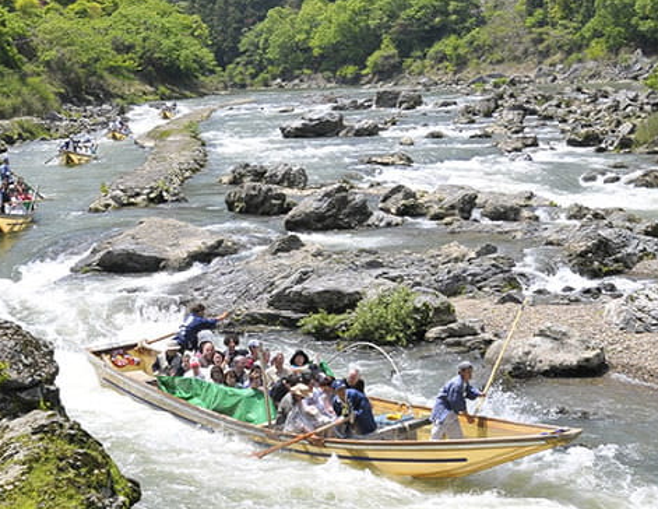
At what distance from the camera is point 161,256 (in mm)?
23657

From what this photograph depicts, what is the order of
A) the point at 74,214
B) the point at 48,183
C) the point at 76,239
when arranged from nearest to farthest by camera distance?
the point at 76,239, the point at 74,214, the point at 48,183

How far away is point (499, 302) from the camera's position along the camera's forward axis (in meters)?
19.7

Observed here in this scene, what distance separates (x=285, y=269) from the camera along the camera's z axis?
2125 centimetres

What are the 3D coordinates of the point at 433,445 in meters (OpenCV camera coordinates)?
(1.28, 2.32, 11.65)

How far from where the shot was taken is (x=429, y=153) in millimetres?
43736

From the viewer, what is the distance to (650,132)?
1641 inches

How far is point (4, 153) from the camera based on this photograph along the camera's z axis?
4704 centimetres

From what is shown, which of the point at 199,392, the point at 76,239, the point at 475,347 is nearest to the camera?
the point at 199,392

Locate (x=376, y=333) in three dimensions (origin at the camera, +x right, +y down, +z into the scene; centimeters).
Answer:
(89, 148, 1798)

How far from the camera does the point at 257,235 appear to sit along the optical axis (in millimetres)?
26818

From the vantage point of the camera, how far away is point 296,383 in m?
13.5

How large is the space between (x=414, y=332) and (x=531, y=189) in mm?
16732

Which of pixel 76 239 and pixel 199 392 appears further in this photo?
pixel 76 239

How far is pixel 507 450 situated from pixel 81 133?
49.6m

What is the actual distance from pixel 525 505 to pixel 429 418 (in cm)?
185

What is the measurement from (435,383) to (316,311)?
13.7 feet

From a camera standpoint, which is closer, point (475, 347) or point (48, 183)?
point (475, 347)

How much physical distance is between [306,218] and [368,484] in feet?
54.1

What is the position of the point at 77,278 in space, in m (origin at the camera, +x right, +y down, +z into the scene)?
(-6.04, 0.59, 23.24)

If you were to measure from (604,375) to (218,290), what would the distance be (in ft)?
29.4

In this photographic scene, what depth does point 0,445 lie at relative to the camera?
10.3m

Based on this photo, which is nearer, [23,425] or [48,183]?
[23,425]
